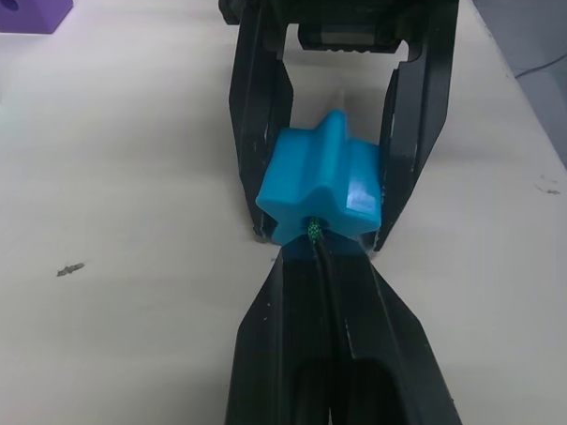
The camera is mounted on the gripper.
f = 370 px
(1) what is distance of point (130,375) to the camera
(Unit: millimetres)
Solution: 89 mm.
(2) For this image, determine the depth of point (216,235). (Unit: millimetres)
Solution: 113 mm.
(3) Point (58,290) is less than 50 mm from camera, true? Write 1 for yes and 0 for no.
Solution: 0
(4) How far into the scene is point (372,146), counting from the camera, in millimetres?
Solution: 106 mm.
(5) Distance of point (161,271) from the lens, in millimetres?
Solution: 106 mm.
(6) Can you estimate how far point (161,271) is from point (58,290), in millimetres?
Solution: 29 mm.
